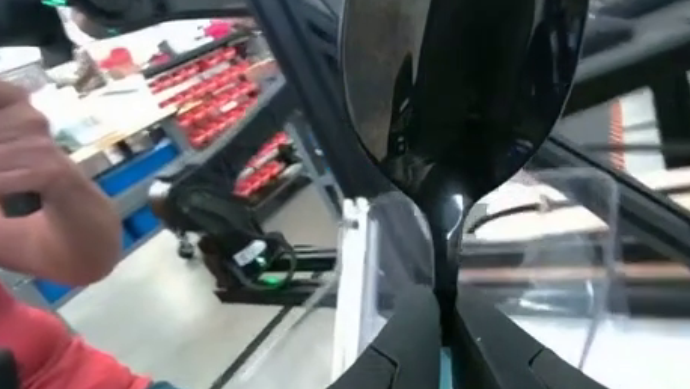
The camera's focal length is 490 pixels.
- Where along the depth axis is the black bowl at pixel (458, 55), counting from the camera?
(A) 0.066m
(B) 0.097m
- B
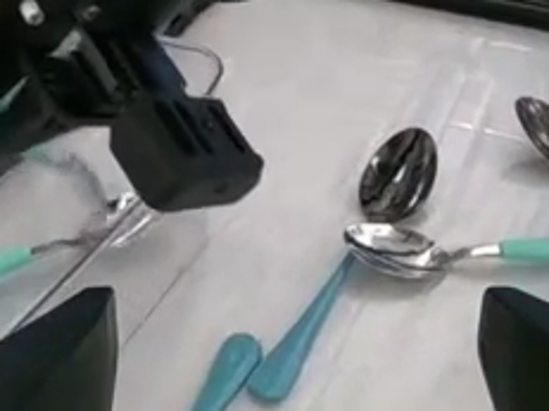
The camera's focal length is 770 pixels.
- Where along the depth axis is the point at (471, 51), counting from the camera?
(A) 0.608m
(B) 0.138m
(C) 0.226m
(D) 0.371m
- A
